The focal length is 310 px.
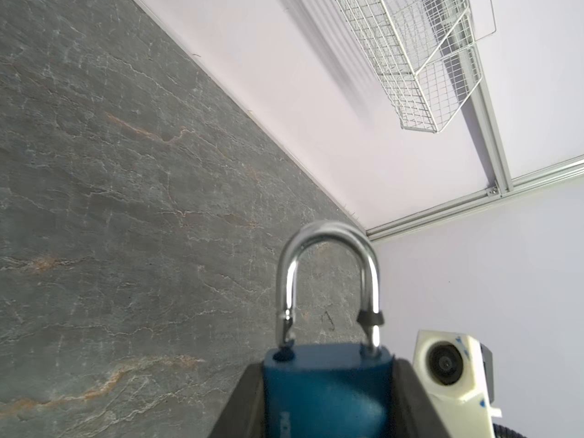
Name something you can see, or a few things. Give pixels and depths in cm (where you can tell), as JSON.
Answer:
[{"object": "steel shackle", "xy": [327, 241]}, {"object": "blue padlock", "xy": [327, 401], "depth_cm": 8.3}]

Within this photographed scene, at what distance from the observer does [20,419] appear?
25.2 cm

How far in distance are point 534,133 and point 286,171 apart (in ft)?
1.777

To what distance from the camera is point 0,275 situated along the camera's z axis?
0.265 metres

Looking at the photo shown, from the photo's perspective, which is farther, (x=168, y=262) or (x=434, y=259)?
(x=434, y=259)

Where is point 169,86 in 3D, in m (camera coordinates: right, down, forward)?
(-0.174, -0.180, 0.460)

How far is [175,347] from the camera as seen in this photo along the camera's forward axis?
35.7 cm

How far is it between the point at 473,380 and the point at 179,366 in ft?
0.982

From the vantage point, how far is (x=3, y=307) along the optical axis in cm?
26.1

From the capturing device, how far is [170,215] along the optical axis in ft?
1.310

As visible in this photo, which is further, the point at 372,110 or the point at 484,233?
the point at 484,233

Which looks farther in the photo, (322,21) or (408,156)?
(408,156)

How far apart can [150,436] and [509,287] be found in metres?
0.734

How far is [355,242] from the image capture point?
0.092m

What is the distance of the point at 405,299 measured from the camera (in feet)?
2.615

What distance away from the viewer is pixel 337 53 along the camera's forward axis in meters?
0.535

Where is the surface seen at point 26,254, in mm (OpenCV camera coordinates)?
(-218, 27, 281)

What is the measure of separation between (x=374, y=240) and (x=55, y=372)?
0.805 metres
